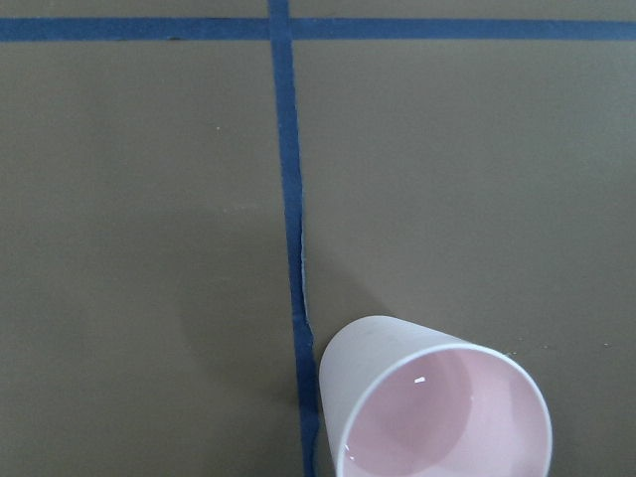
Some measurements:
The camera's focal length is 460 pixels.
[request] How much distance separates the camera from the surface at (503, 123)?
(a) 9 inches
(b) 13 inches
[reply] (a)
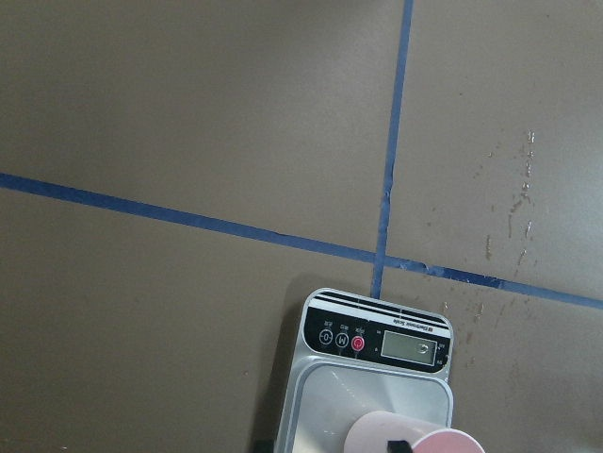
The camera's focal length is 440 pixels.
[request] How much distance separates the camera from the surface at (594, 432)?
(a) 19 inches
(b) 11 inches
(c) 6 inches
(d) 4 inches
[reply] (a)
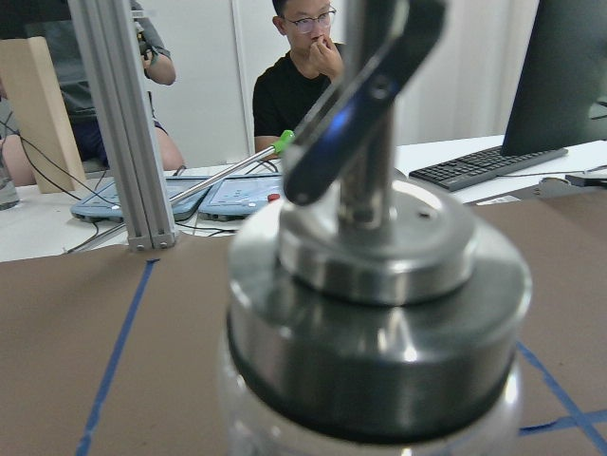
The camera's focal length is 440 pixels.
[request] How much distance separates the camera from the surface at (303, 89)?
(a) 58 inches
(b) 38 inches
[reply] (a)
